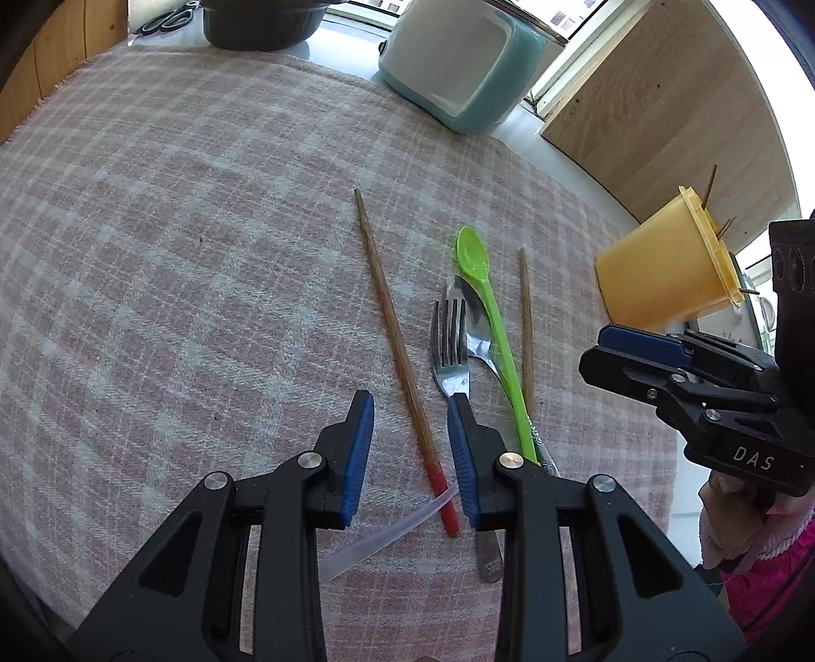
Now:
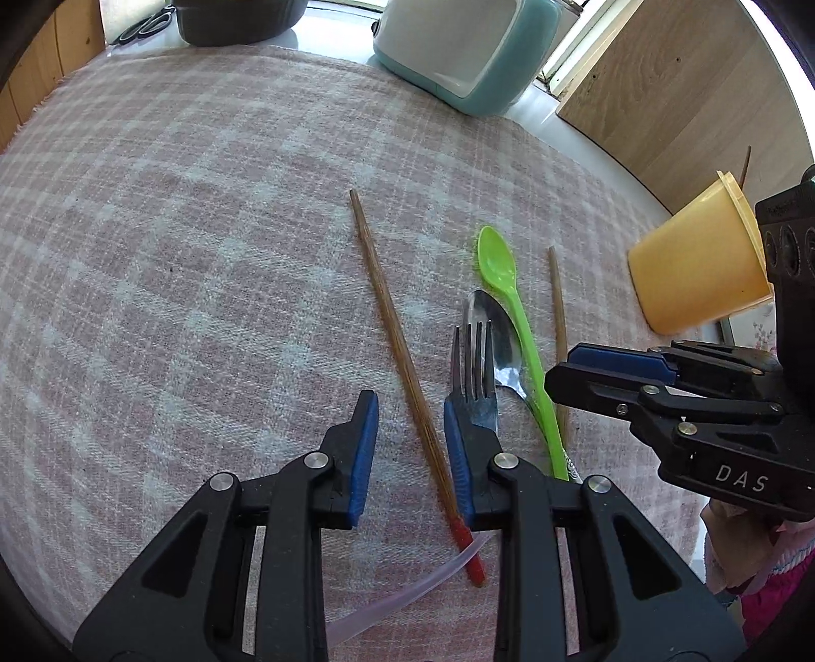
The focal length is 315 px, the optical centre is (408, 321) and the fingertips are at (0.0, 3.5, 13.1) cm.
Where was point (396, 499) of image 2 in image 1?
[381, 443]
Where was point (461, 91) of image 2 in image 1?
[452, 111]
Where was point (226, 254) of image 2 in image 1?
[250, 231]
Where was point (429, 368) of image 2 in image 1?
[413, 336]
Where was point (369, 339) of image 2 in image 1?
[365, 308]
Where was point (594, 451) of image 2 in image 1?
[558, 425]
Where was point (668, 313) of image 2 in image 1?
[631, 312]
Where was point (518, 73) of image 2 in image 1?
[505, 97]
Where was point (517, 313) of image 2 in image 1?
[489, 299]
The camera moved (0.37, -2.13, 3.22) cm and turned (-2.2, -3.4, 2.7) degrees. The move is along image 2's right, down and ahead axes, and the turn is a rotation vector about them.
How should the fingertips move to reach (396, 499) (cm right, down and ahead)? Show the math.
Match in image 1: (381, 443)
Lens distortion: too large to triangulate
Estimated depth ≈ 12.2 cm
Right of the camera ≈ -0.5 cm
Down from the camera ≈ 7.8 cm
From the fingertips = (right, down, depth) − fingertips = (-0.5, 7.8, 12.2) − (0.0, 3.5, 13.1) = (-0.5, 4.3, -0.9) cm
If I closed now, would that point be between the fingertips? no
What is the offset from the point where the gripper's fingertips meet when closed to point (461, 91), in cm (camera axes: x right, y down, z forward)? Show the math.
Match in image 1: (452, 111)
Lens distortion: too large to triangulate
Estimated depth ≈ 20.2 cm
Right of the camera ≈ 4.3 cm
Down from the camera ≈ -18.6 cm
From the fingertips = (right, down, depth) − fingertips = (4.3, -18.6, 20.2) − (0.0, 3.5, 13.1) = (4.3, -22.1, 7.1) cm
If I closed now, would that point be between the fingertips? no
